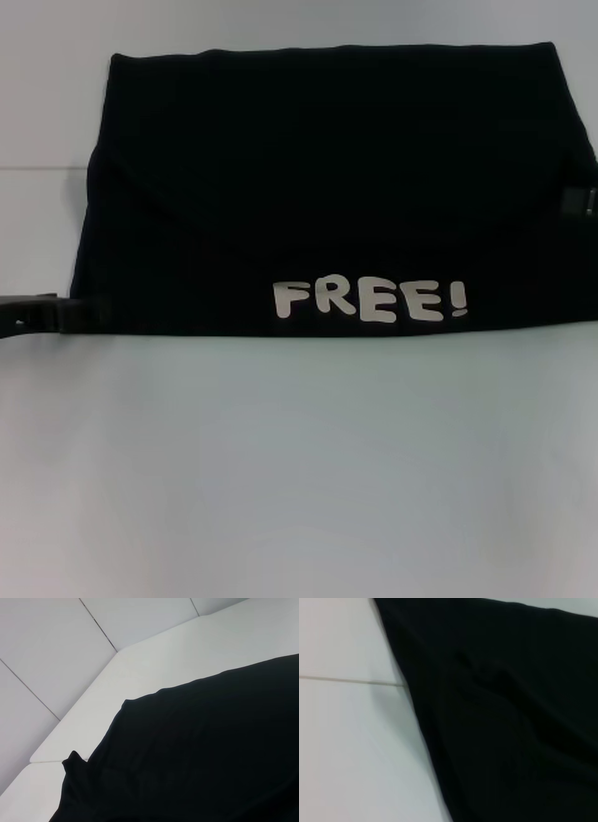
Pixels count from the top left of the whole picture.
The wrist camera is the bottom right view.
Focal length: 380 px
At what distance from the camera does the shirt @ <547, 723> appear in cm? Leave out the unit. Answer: 33.1
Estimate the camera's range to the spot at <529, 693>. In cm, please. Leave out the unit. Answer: 35.1
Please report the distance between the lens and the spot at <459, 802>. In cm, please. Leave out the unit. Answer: 24.2
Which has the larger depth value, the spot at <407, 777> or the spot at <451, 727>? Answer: spot at <451, 727>
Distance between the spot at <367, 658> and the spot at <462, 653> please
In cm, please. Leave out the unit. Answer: 9.8
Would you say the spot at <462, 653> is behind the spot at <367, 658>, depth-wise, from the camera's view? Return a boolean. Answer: True
